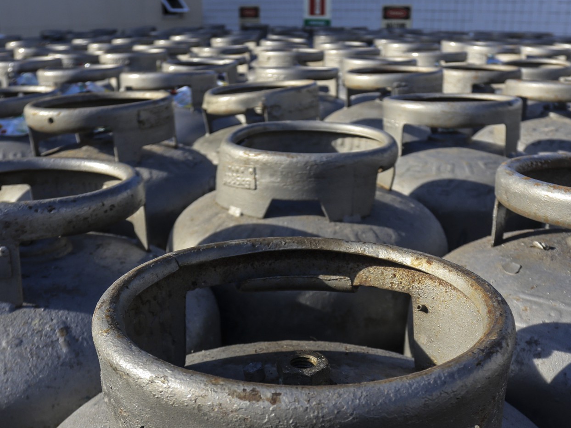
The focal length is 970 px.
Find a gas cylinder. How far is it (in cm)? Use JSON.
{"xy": [309, 205], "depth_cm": 113.8}
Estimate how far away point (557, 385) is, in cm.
82.0
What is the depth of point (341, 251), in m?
0.808
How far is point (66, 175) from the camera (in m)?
1.085
